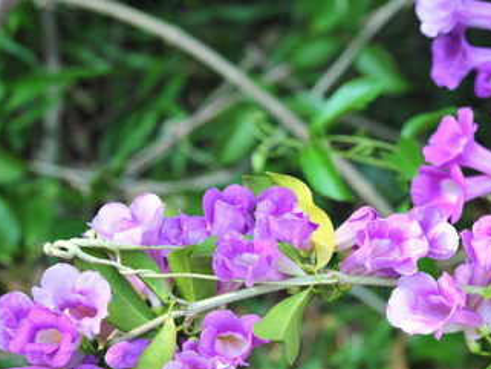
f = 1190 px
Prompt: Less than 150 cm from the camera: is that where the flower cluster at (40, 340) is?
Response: yes

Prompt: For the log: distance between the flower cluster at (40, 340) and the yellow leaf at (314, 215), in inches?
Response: 6.6 in

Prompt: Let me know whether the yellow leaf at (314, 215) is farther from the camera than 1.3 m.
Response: no

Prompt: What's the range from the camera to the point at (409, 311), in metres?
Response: 0.652 m

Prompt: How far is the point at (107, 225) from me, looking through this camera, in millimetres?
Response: 685 mm

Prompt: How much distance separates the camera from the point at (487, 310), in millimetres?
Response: 693 mm

